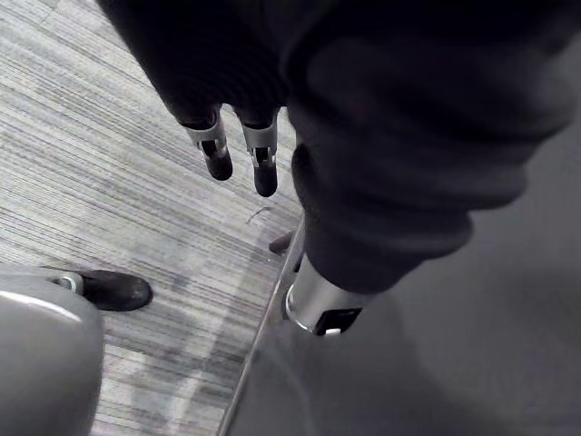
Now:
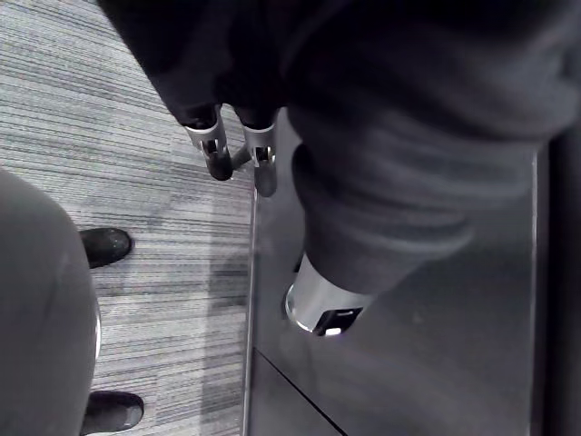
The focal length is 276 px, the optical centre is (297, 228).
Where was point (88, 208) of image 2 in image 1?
[129, 252]
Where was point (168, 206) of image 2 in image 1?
[199, 270]
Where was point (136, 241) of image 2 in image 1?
[156, 295]
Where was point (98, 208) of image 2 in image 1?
[138, 255]
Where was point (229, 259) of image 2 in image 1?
[236, 340]
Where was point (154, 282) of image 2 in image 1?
[155, 343]
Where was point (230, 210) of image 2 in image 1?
[256, 289]
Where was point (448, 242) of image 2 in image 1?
on the gripper
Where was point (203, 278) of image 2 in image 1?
[204, 354]
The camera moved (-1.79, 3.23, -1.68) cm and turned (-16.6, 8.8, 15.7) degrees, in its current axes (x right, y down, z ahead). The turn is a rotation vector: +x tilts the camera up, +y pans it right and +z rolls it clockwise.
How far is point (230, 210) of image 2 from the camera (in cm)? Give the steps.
Same point in image 1: (256, 289)
Lens distortion: small
Corrected for the turn = (256, 289) rotated by (16.6, -8.8, -15.7) degrees = (221, 224)
Shift in y = 224 − 210 = 14 px
Pixels from centre = 224 − 228 = -4 px
Depth = (focal length × move down − pixels from centre × move ahead) ÷ shift = (276 × 3.23 − (-4) × (-1.68)) ÷ 14 = (891.48 − 6.72) ÷ 14 = 884.76 ÷ 14 = 63.2 cm
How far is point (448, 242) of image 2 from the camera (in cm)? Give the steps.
Same point in image 1: it moves with the camera, so can't triangulate
Estimated depth ≈ 8.0 cm
